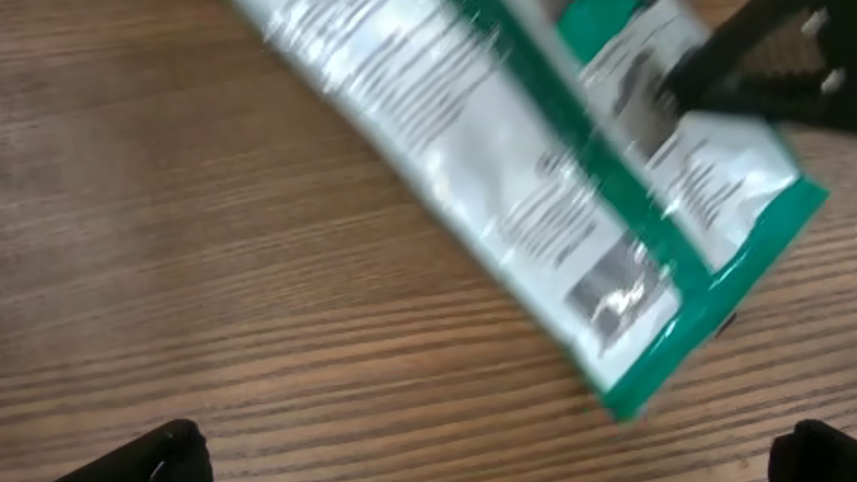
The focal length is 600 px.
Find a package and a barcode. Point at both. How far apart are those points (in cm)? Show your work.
Package: at (485, 25), depth ≈ 23.7 cm
Barcode: at (620, 286), depth ≈ 25.0 cm
Offset in the image plane ≈ 11.8 cm
Depth offset = 25.0 - 23.7 = 1.3 cm
Straight-line distance = √(offset in the image plane² + depth offset²) = √(11.8² + 1.3²) = 11.9 cm
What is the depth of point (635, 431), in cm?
26.5
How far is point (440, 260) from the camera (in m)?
0.257
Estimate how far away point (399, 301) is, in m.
0.254
